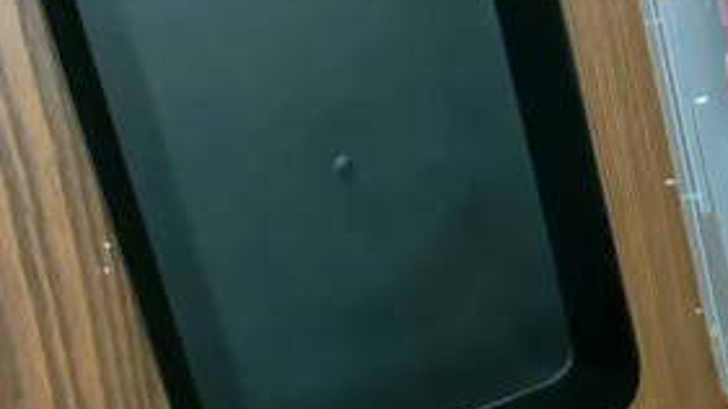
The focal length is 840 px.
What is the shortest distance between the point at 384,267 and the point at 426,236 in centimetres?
2.3

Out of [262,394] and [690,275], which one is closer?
[262,394]

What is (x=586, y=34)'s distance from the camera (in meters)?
0.380

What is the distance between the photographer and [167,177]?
339mm

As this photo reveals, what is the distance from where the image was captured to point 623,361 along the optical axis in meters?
0.372

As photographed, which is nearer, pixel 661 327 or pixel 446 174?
pixel 446 174

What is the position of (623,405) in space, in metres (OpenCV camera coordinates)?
(0.116, 0.090, 0.369)

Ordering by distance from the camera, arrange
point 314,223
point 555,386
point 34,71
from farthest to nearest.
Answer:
point 555,386 → point 314,223 → point 34,71

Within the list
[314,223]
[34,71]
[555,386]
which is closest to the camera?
[34,71]

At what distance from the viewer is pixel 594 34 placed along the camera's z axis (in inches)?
14.99

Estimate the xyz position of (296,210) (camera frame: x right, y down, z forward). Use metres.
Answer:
(-0.027, 0.003, 0.353)

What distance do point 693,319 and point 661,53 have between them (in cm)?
13.2

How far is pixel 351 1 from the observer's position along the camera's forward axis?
352 millimetres

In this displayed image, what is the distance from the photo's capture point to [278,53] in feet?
1.135

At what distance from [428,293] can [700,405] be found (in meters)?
0.158

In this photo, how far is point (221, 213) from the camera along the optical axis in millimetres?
345

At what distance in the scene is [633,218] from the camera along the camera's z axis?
1.288 feet

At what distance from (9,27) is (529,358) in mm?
257

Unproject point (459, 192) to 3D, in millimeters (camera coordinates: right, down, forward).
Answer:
(43, -5, 370)

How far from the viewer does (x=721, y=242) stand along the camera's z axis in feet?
1.316

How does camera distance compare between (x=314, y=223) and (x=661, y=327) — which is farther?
(x=661, y=327)

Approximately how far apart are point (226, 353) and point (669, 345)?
0.698ft

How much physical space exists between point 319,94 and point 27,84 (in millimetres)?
112
